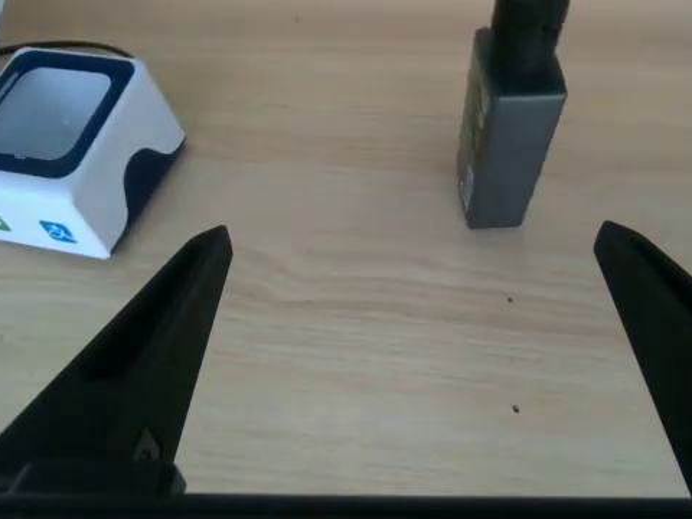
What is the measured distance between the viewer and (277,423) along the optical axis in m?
0.23

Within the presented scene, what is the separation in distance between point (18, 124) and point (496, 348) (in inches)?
11.32

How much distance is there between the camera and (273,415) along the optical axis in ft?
0.76

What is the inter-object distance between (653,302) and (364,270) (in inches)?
7.33

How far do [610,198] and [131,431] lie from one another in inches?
11.89

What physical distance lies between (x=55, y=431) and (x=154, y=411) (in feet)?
0.05

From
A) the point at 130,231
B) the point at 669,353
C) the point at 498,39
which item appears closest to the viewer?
the point at 669,353

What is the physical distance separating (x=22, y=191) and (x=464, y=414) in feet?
0.81

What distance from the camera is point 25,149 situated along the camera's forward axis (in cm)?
26.6

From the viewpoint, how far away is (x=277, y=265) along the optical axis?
0.28 m

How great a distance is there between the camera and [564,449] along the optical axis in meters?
0.21

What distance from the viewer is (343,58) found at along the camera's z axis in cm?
38.5

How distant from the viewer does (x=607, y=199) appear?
0.29m

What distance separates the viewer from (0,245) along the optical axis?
11.87 inches

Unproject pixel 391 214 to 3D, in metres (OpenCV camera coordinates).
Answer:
(0.029, -0.028, 0.290)

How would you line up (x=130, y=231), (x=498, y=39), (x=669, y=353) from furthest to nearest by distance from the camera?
1. (x=130, y=231)
2. (x=498, y=39)
3. (x=669, y=353)

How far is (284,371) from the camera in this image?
243 mm

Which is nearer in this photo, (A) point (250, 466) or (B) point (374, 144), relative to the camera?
(A) point (250, 466)

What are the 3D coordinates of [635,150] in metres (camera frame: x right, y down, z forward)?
(0.199, -0.075, 0.309)

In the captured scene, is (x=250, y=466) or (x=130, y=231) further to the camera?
(x=130, y=231)

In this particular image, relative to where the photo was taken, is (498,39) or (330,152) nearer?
(498,39)

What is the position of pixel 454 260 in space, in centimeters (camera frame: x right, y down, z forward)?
(6.3, 0.1, 26.9)

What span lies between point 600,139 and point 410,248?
166mm
